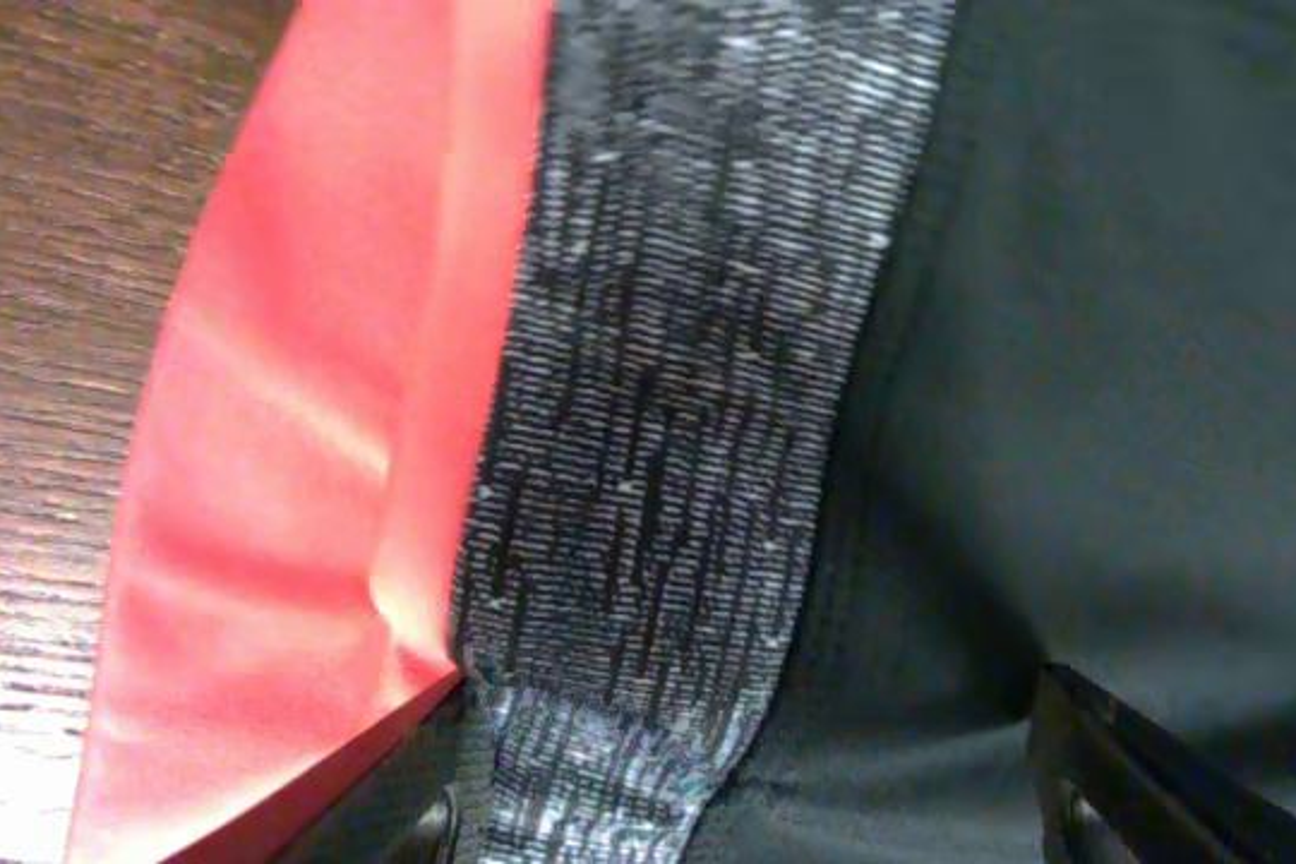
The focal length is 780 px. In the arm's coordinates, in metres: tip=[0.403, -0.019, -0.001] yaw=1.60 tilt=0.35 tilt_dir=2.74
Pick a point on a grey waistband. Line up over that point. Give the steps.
Grey waistband: at (692, 361)
Where the gripper would land: (750, 685)
Gap right in the image ≈ -0.008 m
Gap up in the image ≈ 0.042 m
Image right, in the arm's axes = (cos(yaw), sin(yaw)) = (cos(1.60), sin(1.60)) = (-0.029, 1.000)
Image up, in the arm's axes = (-sin(yaw), cos(yaw)) = (-1.000, -0.029)
Move = gap right * image right + gap up * image up = -0.008 * (-0.029, 1.000) + 0.042 * (-1.000, -0.029) = (-0.042, -0.009) m
Goal = tip + move = (0.403, -0.019) + (-0.042, -0.009) = (0.361, -0.028) m
Length of the move = sqrt((-0.042)^2 + (-0.009)^2) = 0.043 m
Lined up to begin with (within 0.02 m)? 0.043 >= 0.02, so no
